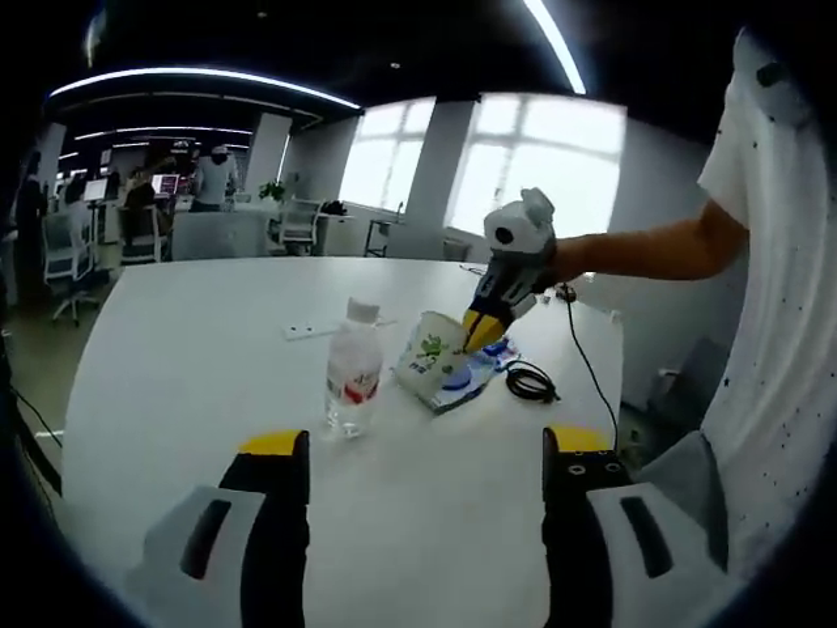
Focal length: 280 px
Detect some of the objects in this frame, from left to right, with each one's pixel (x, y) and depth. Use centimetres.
1. green potted plant: [275, 190]; 287.7 cm
2. white power strip: [292, 332]; 49.2 cm
3. office chair: [297, 229]; 295.2 cm
4. clear plastic bottle: [355, 364]; 26.7 cm
5. coiled black cable: [525, 380]; 54.9 cm

